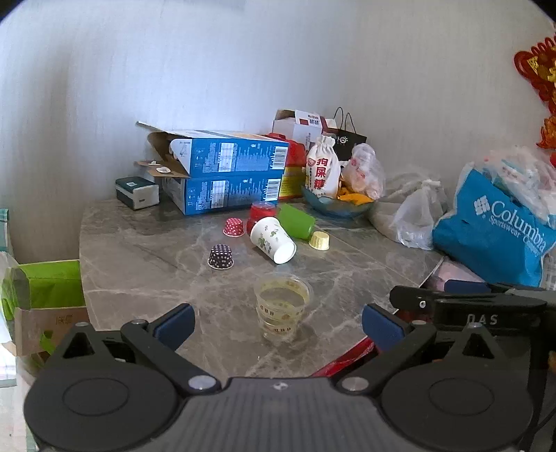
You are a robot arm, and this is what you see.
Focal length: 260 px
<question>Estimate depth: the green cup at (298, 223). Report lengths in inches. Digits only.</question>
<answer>22.9</answer>
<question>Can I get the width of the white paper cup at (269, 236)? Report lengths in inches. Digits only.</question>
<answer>2.2</answer>
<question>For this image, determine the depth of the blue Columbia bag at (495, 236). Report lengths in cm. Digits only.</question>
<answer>49.8</answer>
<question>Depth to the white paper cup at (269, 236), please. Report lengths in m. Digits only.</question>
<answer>0.488</answer>
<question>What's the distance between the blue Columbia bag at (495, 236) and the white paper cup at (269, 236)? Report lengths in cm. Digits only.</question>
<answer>58.4</answer>
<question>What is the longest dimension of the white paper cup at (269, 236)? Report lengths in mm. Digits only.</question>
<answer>96</answer>
